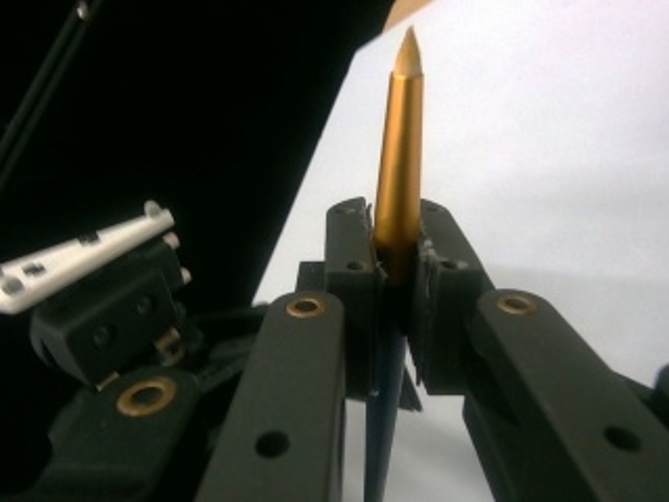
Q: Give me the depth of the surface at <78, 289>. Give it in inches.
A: Roughly 7.0 inches.
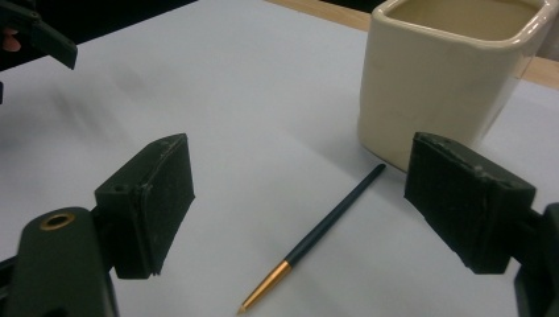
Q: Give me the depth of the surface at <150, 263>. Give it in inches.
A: Roughly 2.9 inches.
